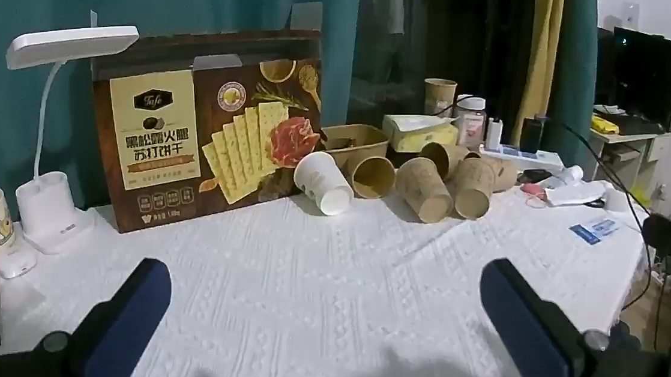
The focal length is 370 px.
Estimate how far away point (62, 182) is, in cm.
43.9
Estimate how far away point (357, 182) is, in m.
0.64
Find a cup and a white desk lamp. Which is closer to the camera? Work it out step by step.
Cup: pixel (320, 176), depth ~ 54.9 cm
White desk lamp: pixel (53, 223), depth ~ 41.5 cm
Comparison: 41.5 < 54.9
Closer: white desk lamp
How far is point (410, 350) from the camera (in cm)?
31.3
